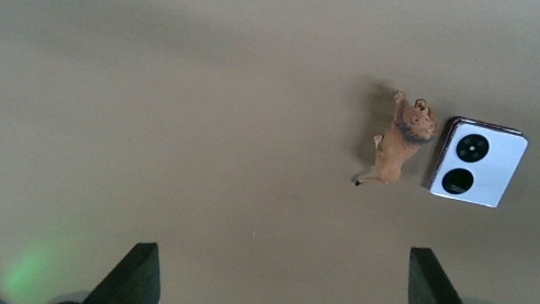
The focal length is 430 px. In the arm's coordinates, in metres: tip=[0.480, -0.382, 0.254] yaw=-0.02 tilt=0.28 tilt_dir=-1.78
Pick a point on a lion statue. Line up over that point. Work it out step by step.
Lion statue: at (401, 145)
Where the gripper would land: (315, 78)
Gap right in the picture ≈ 0.077 m
Gap up in the picture ≈ -0.046 m
Picture right, in the arm's axes = (cos(yaw), sin(yaw)) = (cos(-0.02), sin(-0.02)) = (1.000, -0.020)
Picture up, in the arm's axes = (-sin(yaw), cos(yaw)) = (0.020, 1.000)
Move = gap right · picture right + gap up · picture up = 0.077 · (1.000, -0.020) + (-0.046) · (0.020, 1.000) = (0.076, -0.048) m
New position = tip + move = (0.480, -0.382) + (0.076, -0.048) = (0.556, -0.430) m
Length of the move = √(0.076² + (-0.048)²) = 0.090 m
Lined up to begin with (within 0.02 m)? 0.090 ≥ 0.02, so no
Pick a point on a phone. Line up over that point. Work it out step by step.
Phone: at (480, 162)
Where the gripper would land: (315, 78)
Gap right in the picture ≈ 0.163 m
Gap up in the picture ≈ -0.083 m
Picture right, in the arm's axes = (cos(yaw), sin(yaw)) = (cos(-0.02), sin(-0.02)) = (1.000, -0.020)
Picture up, in the arm's axes = (-sin(yaw), cos(yaw)) = (0.020, 1.000)
Move = gap right · picture right + gap up · picture up = 0.163 · (1.000, -0.020) + (-0.083) · (0.020, 1.000) = (0.161, -0.086) m
New position = tip + move = (0.480, -0.382) + (0.161, -0.086) = (0.641, -0.468) m
Length of the move = √(0.161² + (-0.086)²) = 0.183 m
Lined up to begin with (within 0.02 m)? 0.183 ≥ 0.02, so no
